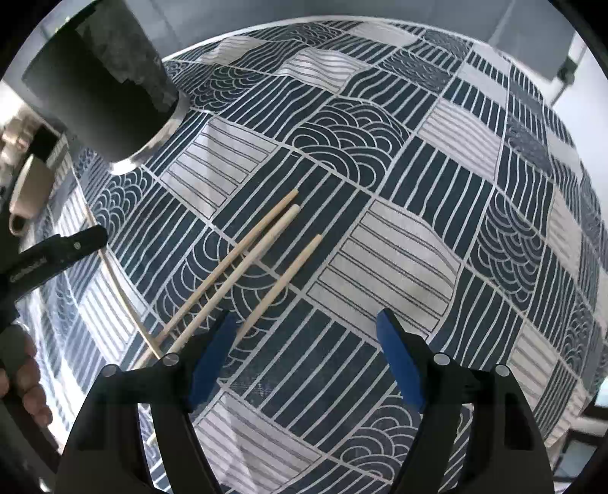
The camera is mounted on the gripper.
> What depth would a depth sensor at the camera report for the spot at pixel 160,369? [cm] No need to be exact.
Roughly 6cm
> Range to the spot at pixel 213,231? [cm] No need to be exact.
Roughly 14cm
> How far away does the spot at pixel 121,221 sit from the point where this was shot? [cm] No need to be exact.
Roughly 15cm
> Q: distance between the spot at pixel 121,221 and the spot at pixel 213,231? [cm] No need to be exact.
Roughly 10cm
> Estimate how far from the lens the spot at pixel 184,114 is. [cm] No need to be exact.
Roughly 18cm
